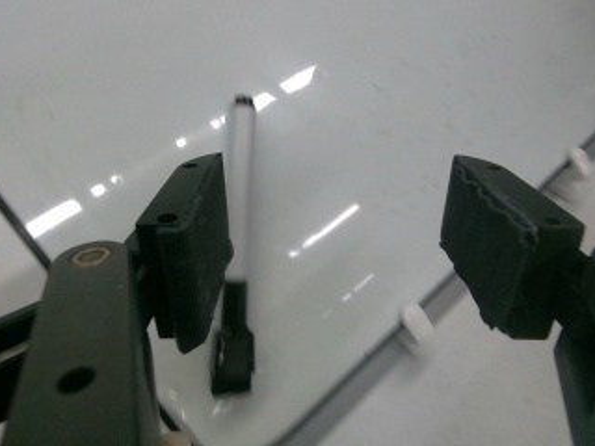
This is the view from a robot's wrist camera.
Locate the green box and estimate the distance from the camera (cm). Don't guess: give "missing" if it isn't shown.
missing
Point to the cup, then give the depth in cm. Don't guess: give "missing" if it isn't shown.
missing
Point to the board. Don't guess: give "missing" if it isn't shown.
(383, 112)
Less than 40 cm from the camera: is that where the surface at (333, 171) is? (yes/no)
yes
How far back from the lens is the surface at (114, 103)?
15.3 cm
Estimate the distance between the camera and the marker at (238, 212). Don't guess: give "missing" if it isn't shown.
17.0 cm
